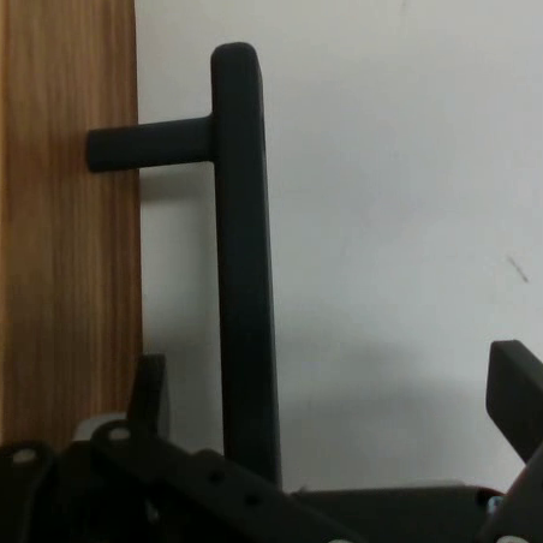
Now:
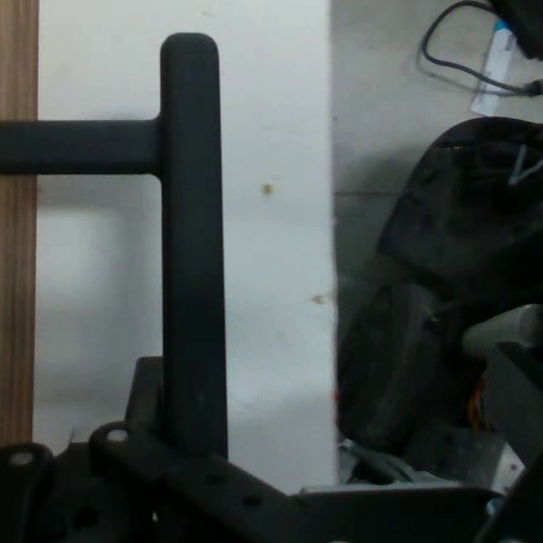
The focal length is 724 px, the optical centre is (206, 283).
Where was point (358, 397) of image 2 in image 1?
out of view
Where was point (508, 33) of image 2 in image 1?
out of view
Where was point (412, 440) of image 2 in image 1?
out of view
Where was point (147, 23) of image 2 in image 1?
out of view
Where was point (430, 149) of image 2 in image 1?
out of view
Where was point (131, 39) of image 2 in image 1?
out of view
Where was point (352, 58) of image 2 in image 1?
out of view
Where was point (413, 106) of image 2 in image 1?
out of view
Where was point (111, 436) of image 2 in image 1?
on the gripper
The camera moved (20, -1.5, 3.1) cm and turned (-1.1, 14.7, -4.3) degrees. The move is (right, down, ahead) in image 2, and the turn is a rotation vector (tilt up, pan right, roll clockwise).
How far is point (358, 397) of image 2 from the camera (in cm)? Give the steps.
In image 1: out of view, so can't triangulate
Estimated depth ≈ 65.5 cm
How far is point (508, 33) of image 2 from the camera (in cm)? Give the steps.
In image 1: out of view, so can't triangulate
Estimated depth ≈ 80.2 cm
